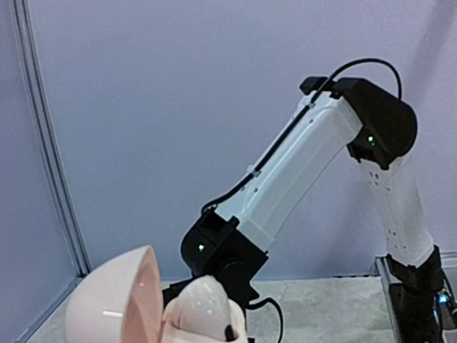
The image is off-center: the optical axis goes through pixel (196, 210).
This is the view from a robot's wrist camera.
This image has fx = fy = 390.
Relative to the camera, where is the earbud? Axes are x right, y down, z forward; units are cm.
=> (0.1, 2.3, 8.7)
